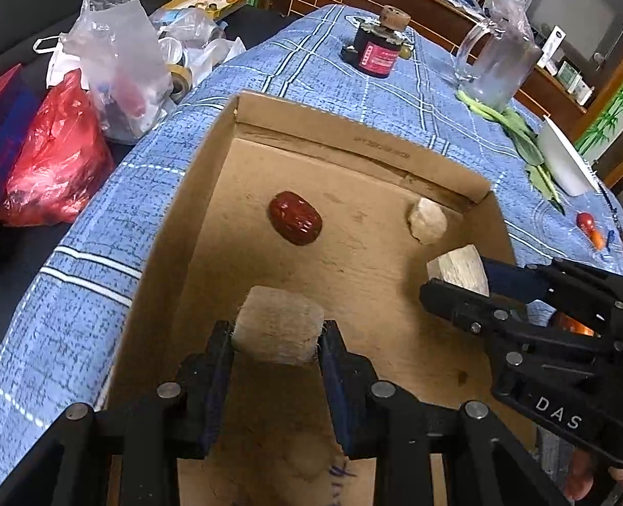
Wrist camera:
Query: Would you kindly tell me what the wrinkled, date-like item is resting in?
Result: It is resting in the open cardboard box.
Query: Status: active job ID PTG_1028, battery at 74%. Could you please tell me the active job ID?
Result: PTG_1028
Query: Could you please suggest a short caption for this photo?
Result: A black gripper holds a pale chunk over an open cardboard box on a cloth-covered table.
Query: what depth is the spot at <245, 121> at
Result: About 186 millimeters
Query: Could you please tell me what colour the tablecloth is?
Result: The tablecloth is blue with white lines.
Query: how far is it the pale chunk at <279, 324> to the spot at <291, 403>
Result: About 48 millimeters
